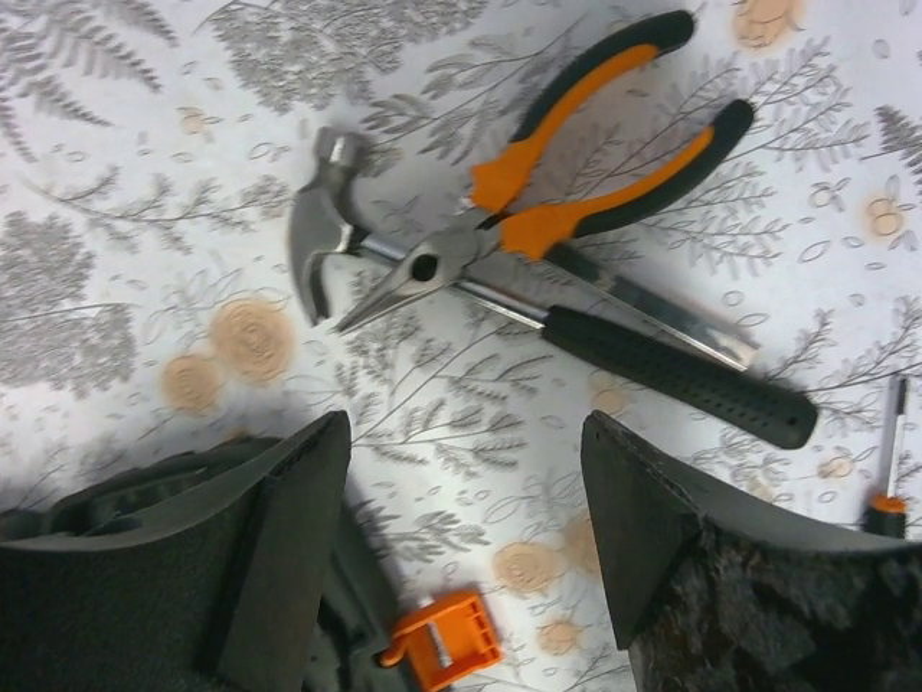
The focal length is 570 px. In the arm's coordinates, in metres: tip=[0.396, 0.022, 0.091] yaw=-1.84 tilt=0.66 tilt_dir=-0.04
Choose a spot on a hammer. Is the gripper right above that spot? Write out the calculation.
Hammer: pixel (764, 410)
Where the gripper would land: (503, 349)
Offset right in the image: about 0.098 m
Offset up in the image: about -0.017 m
Image right, in the arm's axes = (cos(yaw), sin(yaw)) = (cos(-1.84), sin(-1.84)) = (-0.266, -0.964)
Image up, in the arm's axes = (-sin(yaw), cos(yaw)) = (0.964, -0.266)
Move = offset right * image right + offset up * image up = 0.098 * (-0.266, -0.964) + (-0.017) * (0.964, -0.266) = (-0.042, -0.090) m
Goal = tip + move = (0.396, 0.022) + (-0.042, -0.090) = (0.354, -0.068) m
Distance to move = sqrt((-0.042)^2 + (-0.090)^2) = 0.099 m
Lined up (within 0.02 m)? 0.099 >= 0.02, so no
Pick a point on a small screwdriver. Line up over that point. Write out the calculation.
Small screwdriver: pixel (885, 518)
Where the gripper would land: (503, 349)
Offset right in the image: about 0.148 m
Offset up in the image: about -0.060 m
Image right, in the arm's axes = (cos(yaw), sin(yaw)) = (cos(-1.84), sin(-1.84)) = (-0.266, -0.964)
Image up, in the arm's axes = (-sin(yaw), cos(yaw)) = (0.964, -0.266)
Move = offset right * image right + offset up * image up = 0.148 * (-0.266, -0.964) + (-0.060) * (0.964, -0.266) = (-0.097, -0.127) m
Goal = tip + move = (0.396, 0.022) + (-0.097, -0.127) = (0.299, -0.105) m
Distance to move = sqrt((-0.097)^2 + (-0.127)^2) = 0.160 m
Lined up to begin with (within 0.02 m)? 0.160 >= 0.02, so no
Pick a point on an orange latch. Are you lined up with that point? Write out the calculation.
Orange latch: pixel (458, 619)
Where the gripper would land: (503, 349)
Offset right in the image: about -0.018 m
Offset up in the image: about -0.129 m
Image right, in the arm's axes = (cos(yaw), sin(yaw)) = (cos(-1.84), sin(-1.84)) = (-0.266, -0.964)
Image up, in the arm's axes = (-sin(yaw), cos(yaw)) = (0.964, -0.266)
Move = offset right * image right + offset up * image up = -0.018 * (-0.266, -0.964) + (-0.129) * (0.964, -0.266) = (-0.120, 0.052) m
Goal = tip + move = (0.396, 0.022) + (-0.120, 0.052) = (0.276, 0.074) m
Distance to move = sqrt((-0.120)^2 + 0.052^2) = 0.131 m
Lined up (within 0.02 m)? 0.131 >= 0.02, so no
